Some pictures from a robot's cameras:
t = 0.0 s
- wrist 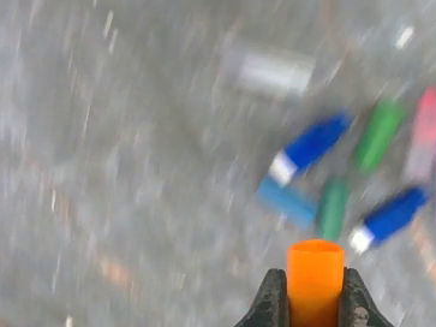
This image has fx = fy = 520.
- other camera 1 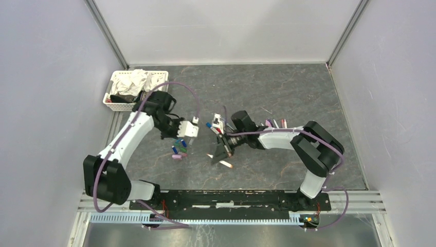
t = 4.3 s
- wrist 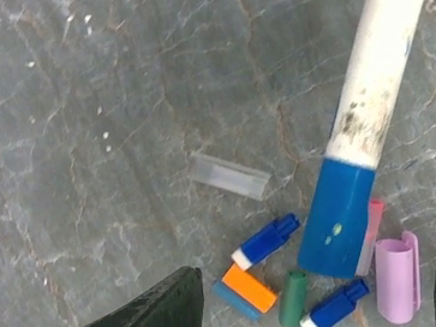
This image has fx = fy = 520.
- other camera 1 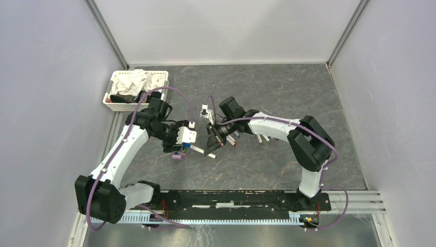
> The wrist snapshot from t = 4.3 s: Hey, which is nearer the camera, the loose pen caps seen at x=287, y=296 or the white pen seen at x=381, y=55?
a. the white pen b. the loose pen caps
a
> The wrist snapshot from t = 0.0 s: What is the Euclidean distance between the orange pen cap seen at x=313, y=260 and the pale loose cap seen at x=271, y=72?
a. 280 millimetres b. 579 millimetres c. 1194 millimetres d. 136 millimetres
d
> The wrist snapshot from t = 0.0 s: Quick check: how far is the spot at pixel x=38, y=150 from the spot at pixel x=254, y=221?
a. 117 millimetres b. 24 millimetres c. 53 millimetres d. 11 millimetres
a
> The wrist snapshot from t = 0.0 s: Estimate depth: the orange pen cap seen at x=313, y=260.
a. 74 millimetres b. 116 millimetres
b
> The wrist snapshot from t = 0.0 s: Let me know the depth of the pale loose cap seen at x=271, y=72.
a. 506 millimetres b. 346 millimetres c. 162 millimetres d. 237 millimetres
d
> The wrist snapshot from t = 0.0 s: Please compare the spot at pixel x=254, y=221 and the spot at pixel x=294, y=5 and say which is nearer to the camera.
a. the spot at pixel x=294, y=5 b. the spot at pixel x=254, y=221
a
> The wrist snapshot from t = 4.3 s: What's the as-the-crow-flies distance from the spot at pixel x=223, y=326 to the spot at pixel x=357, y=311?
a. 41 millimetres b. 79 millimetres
b
